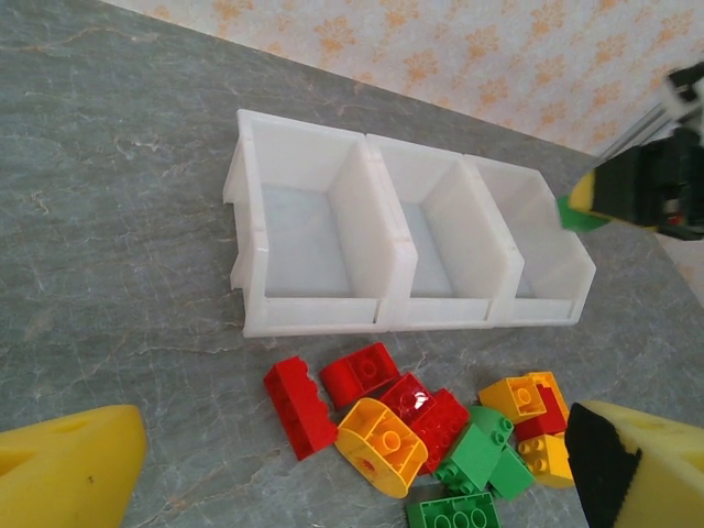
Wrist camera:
To reach the green brick at (470, 510) starting at the red lego at (301, 411), which would be the wrong way to move in the image, left or right? Left
If a right-to-left scan line sweeps across the photo, does it pass the gripper after or before the green brick at (470, 510)? After
If a loop walks image rows from top to bottom, which of the red lego at (301, 411) or the green brick at (470, 510) does it hit last? The green brick
Ranking the objects by how close they appear to the image's bottom edge, closest first, does the red lego at (301, 411) rank above the green brick at (470, 510)? No
